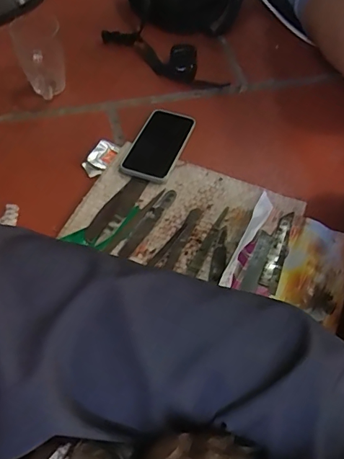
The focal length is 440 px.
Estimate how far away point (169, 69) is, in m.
0.841
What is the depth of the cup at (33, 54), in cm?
75.6
